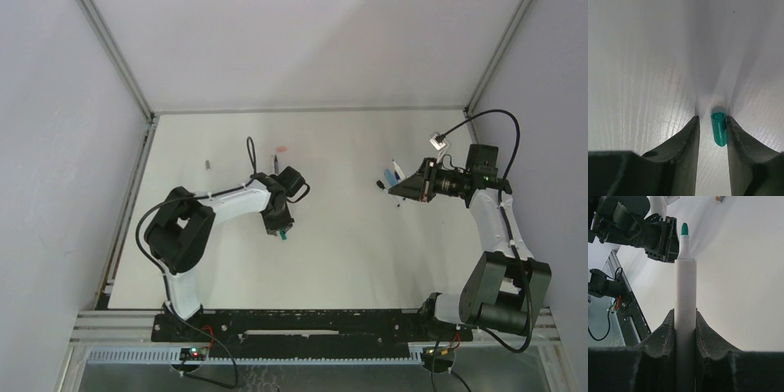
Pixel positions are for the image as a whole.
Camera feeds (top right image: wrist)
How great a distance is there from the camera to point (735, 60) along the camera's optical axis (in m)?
0.12

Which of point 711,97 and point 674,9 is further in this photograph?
point 711,97

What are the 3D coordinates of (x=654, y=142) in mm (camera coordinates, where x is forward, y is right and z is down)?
(176, -29, 43)

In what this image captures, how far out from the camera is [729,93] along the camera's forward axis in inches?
5.31

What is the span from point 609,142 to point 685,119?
0.268 ft

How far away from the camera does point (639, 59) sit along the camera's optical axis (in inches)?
5.04

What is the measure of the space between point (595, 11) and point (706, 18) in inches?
2.60

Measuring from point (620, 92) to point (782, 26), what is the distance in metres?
0.12

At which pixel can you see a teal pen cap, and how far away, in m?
(719,129), 0.146 m

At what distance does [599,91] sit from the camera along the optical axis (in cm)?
14.8

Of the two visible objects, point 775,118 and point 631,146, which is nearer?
point 775,118

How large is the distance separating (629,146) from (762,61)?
0.481 feet

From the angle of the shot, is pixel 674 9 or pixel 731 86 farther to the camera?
pixel 731 86

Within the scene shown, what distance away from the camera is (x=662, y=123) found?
16.0 centimetres

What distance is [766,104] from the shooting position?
5.37 inches

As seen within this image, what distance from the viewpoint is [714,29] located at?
0.358ft

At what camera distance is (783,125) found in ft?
0.48

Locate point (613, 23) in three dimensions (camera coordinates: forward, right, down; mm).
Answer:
(116, -44, -46)
